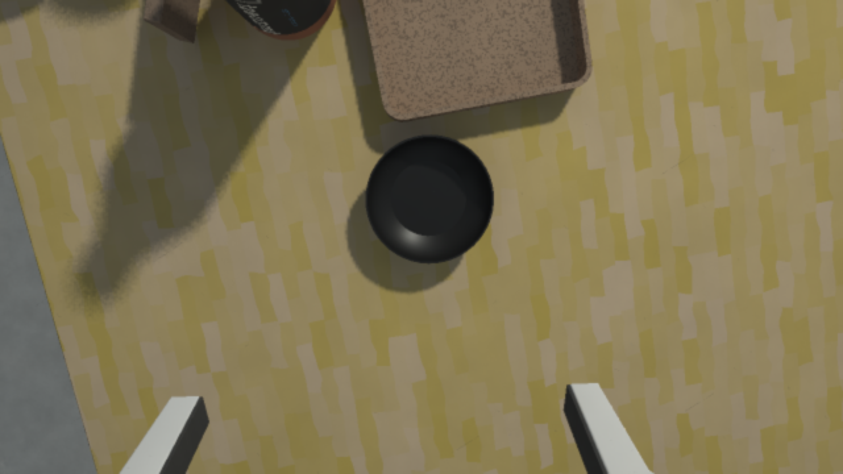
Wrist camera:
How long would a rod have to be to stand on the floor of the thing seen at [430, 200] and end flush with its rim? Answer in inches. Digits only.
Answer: 0.6
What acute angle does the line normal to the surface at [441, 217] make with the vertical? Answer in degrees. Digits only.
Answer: 0
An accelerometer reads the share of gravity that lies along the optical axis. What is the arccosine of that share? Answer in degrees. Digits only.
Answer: 8
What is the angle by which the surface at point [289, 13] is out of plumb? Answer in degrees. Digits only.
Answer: 0
